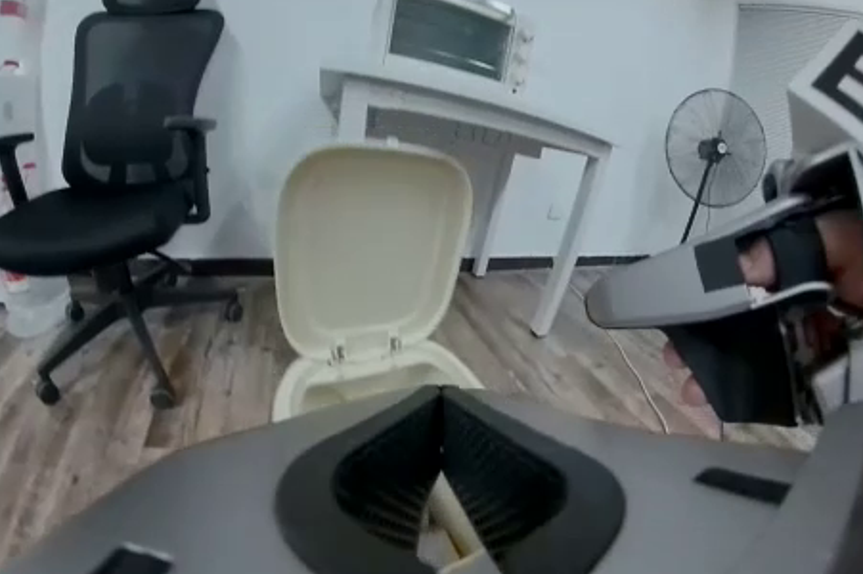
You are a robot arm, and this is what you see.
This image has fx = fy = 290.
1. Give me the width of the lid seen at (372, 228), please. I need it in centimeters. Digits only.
18.2
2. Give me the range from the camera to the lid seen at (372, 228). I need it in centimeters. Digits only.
26.1
